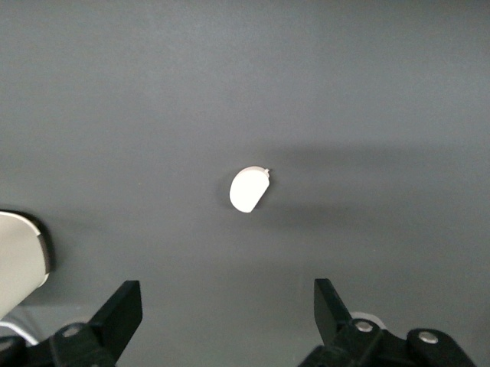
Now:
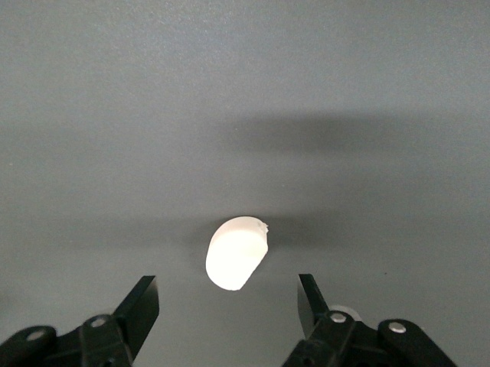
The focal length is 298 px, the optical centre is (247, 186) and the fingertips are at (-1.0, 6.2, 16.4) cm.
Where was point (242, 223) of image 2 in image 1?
[254, 168]
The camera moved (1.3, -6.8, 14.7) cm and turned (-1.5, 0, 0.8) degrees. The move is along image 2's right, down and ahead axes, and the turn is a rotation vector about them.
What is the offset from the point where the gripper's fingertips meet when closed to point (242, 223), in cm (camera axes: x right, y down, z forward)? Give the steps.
Match in image 1: (254, 168)
Lens distortion: small
With the camera's turn undone = (254, 168) rotated by (1.5, 0, -0.8) degrees = (254, 160)
Parallax in y = 160 − 223 = -63 px
Pixels from centre = 160 − 186 = -26 px
Depth = (focal length × move down − pixels from centre × move ahead) ÷ parallax = (298 × (-6.8) − (-26) × 14.7) ÷ (-63) = (-2026.4 − (-382.2)) ÷ (-63) = -1644.2 ÷ (-63) = 26.1 cm
Right of the camera = (x − centre x) × depth ÷ focal length = (242 − 247) × 26.1 ÷ 298 = -0.4 cm
Down from the camera = (y − centre y) × depth ÷ focal length = (223 − 186) × 26.1 ÷ 298 = 3.2 cm
From the fingertips = (right, down, depth) − fingertips = (-0.4, 3.2, 26.1) − (-1.0, 6.2, 16.4) = (0.6, -3.0, 9.7) cm
Between the fingers? no
